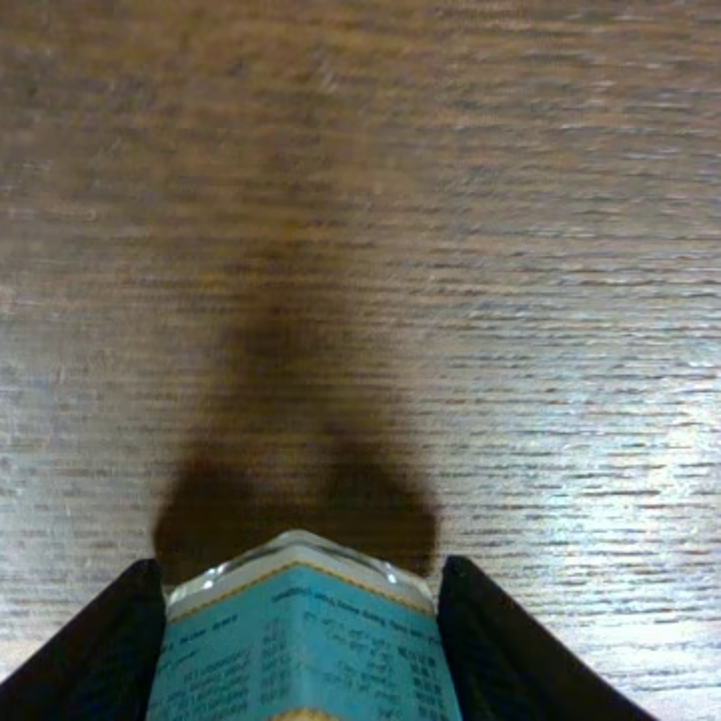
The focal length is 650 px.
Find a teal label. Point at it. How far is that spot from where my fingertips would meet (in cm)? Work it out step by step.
Where the fingertips would meet: pixel (302, 592), depth ~ 9.5 cm
Teal label: pixel (303, 643), depth ~ 7.3 cm
Forward = object depth - fingertip depth = 7.3 - 9.5 = -2.2 cm
Right of the fingertips ~ 0.0 cm
Down from the fingertips ~ -0.2 cm
Straight-line distance = sqrt(forward**2 + right**2 + down**2) = sqrt((-2.2)**2 + 0.0**2 + (-0.2)**2) = 2.2 cm
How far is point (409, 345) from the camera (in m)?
0.082
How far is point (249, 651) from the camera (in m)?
0.075
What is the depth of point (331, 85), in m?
0.068
